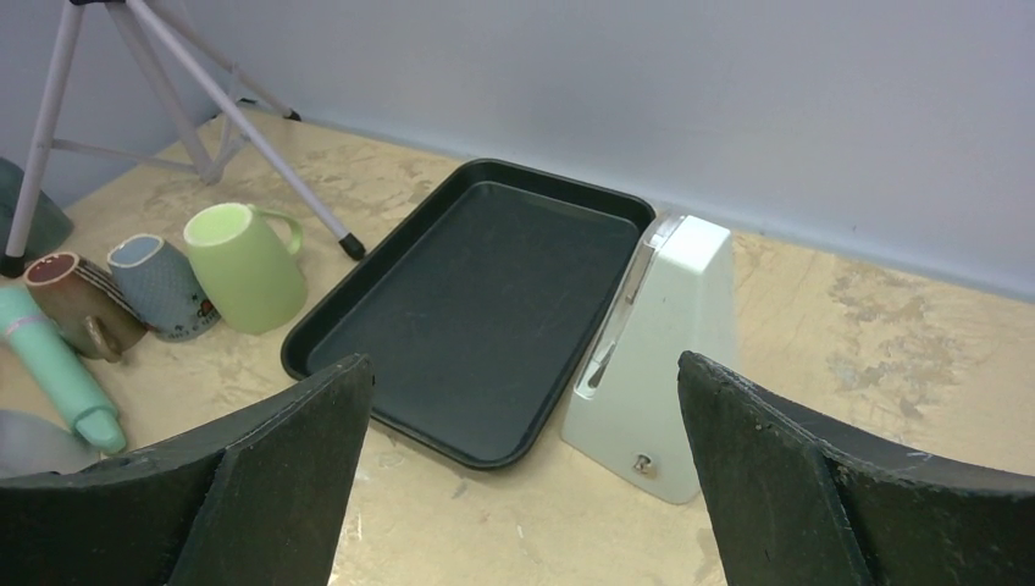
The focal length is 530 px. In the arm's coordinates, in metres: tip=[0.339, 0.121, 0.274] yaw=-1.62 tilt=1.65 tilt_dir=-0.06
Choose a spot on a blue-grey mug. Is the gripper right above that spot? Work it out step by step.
Blue-grey mug: pixel (159, 282)
Going straight down, the gripper lands: below the image
Gap right in the image: about -0.325 m
Gap up in the image: about 0.258 m
Image right, in the arm's axes = (cos(yaw), sin(yaw)) = (cos(-1.62), sin(-1.62)) = (-0.049, -0.999)
Image up, in the arm's axes = (-sin(yaw), cos(yaw)) = (0.999, -0.049)
Move = gap right * image right + gap up * image up = -0.325 * (-0.049, -0.999) + 0.258 * (0.999, -0.049) = (0.274, 0.312) m
Goal = tip + move = (0.339, 0.121) + (0.274, 0.312) = (0.613, 0.433) m
Length of the move = sqrt(0.274^2 + 0.312^2) = 0.415 m
Lined up (within 0.02 m)? 0.415 >= 0.02, so no
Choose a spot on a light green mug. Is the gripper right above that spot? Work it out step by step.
Light green mug: pixel (249, 270)
Going straight down, the gripper lands: below the image
Gap right in the image: about -0.246 m
Gap up in the image: about 0.266 m
Image right, in the arm's axes = (cos(yaw), sin(yaw)) = (cos(-1.62), sin(-1.62)) = (-0.049, -0.999)
Image up, in the arm's axes = (-sin(yaw), cos(yaw)) = (0.999, -0.049)
Move = gap right * image right + gap up * image up = -0.246 * (-0.049, -0.999) + 0.266 * (0.999, -0.049) = (0.278, 0.233) m
Goal = tip + move = (0.339, 0.121) + (0.278, 0.233) = (0.617, 0.354) m
Length of the move = sqrt(0.278^2 + 0.233^2) = 0.363 m
Lined up (within 0.02 m)? 0.363 >= 0.02, so no
